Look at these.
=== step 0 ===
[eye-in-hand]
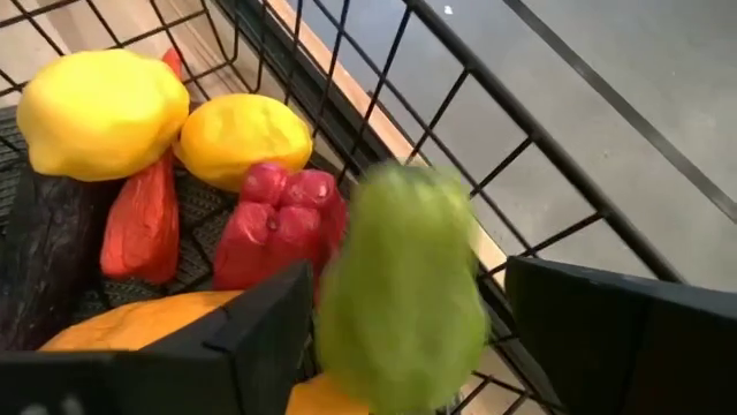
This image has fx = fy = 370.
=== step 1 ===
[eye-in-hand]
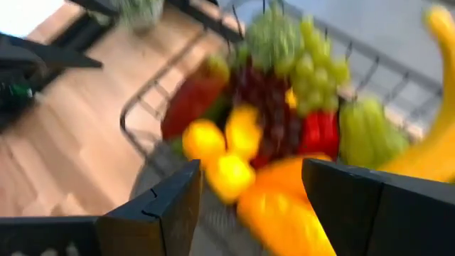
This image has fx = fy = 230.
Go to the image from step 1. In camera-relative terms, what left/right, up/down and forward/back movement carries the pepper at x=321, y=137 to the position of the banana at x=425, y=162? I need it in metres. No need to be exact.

0.06 m to the right, then 0.02 m down, then 0.07 m back

